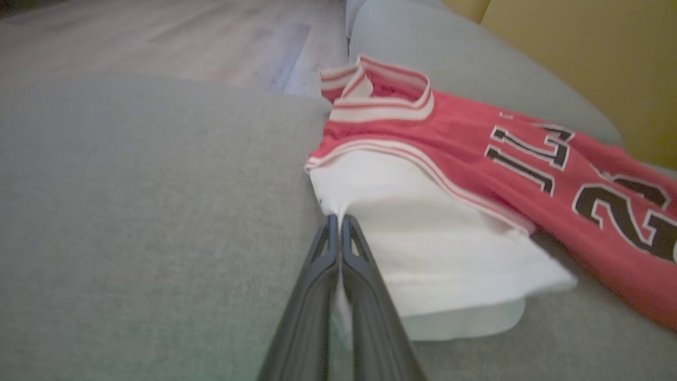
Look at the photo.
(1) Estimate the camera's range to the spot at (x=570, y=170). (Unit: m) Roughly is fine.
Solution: 0.20 metres
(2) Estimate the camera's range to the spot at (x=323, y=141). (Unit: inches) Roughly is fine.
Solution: 8 inches
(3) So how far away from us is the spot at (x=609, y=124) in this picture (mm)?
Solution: 547 millimetres
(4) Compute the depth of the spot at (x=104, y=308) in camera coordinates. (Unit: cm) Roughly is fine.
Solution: 10 centimetres
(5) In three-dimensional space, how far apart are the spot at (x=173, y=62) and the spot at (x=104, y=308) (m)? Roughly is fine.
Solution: 1.35 metres
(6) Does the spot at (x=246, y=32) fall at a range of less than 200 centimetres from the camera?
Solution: yes
